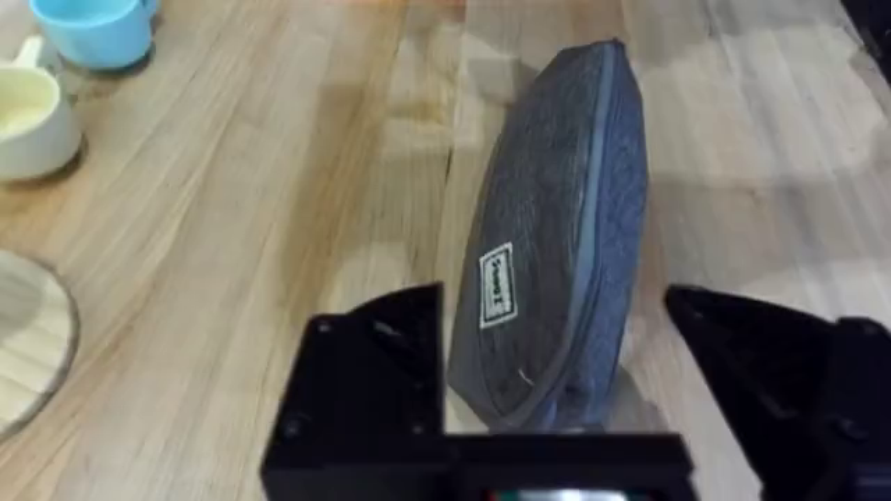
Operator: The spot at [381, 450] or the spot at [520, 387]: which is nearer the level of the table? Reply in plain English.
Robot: The one that's lower is the spot at [520, 387].
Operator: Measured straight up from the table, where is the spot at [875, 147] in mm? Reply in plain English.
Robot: Relative to the table, the height of the spot at [875, 147] is 0 mm.
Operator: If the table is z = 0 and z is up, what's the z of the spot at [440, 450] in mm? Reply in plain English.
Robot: Relative to the table, the height of the spot at [440, 450] is 156 mm.
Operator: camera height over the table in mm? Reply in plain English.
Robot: The lens's height over the table is 237 mm.
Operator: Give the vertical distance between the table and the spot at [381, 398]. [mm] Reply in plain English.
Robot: The spot at [381, 398] is 146 mm above the table.
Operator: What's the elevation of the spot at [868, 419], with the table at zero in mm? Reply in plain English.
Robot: The spot at [868, 419] is 167 mm above the table.
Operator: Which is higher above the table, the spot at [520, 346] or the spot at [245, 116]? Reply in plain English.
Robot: Of the spot at [520, 346] and the spot at [245, 116], the spot at [520, 346] is higher.
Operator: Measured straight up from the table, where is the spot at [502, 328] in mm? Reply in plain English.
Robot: Relative to the table, the height of the spot at [502, 328] is 53 mm.
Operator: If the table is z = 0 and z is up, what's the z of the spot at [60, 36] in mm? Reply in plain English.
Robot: Measured up from the table, the spot at [60, 36] is at 29 mm.
